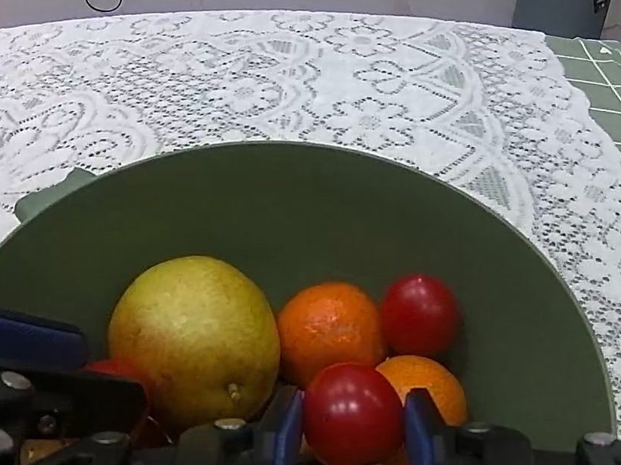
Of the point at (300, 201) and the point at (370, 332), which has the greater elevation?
the point at (300, 201)
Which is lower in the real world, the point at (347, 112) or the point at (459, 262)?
the point at (347, 112)
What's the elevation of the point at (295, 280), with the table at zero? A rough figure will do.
approx. 34 mm
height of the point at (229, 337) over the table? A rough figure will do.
approx. 58 mm
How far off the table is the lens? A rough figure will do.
approx. 202 mm
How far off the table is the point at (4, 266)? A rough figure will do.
approx. 78 mm
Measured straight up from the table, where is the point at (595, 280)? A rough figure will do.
approx. 0 mm
